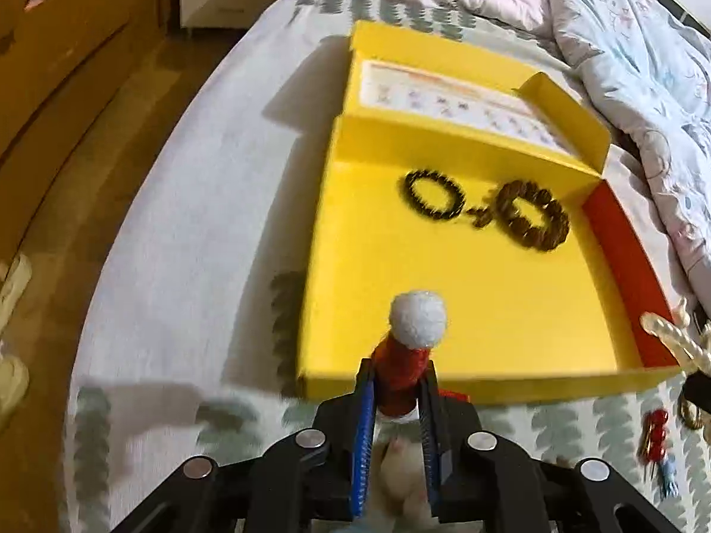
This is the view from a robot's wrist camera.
Can you confirm whether the white pompom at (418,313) is narrower than 1.3 inches? yep
Which horizontal direction does the white pompom take toward the yellow box at (540,324) in this image, right or left? right
quick depth q: does the white pompom need to go farther from the cam or closer to the cam to get to the yellow box at (540,324)? farther
